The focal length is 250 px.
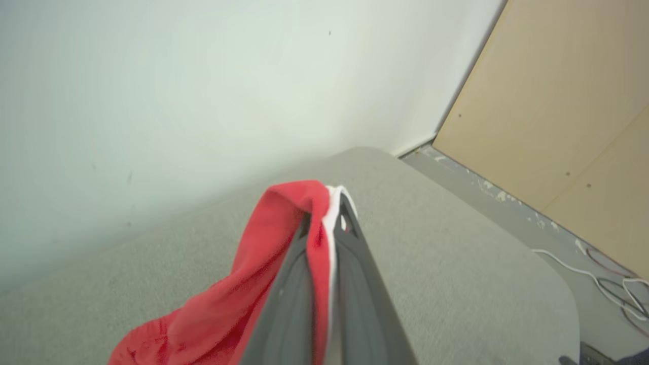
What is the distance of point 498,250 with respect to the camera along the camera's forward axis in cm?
44.0

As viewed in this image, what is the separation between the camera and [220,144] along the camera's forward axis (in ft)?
1.514

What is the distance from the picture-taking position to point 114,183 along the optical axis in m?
0.365

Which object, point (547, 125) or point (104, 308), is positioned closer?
point (104, 308)

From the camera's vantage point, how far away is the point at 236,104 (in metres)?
0.441

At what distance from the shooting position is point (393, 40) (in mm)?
655

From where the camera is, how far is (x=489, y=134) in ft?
3.590

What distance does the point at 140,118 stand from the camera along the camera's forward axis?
0.344 meters

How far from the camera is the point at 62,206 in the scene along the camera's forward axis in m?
0.327

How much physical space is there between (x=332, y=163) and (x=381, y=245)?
0.787 ft

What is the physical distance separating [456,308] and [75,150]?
1.809ft

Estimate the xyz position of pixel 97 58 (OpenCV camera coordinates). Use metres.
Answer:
(-0.275, -0.161, 0.276)

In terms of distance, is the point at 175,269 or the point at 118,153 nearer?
the point at 175,269

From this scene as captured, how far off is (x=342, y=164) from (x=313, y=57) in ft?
0.771

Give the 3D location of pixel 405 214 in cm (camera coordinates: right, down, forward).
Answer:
(14.8, 4.1, 45.5)

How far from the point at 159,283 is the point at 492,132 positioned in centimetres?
129.3

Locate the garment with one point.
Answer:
(264, 263)

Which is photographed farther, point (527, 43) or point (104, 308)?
point (527, 43)
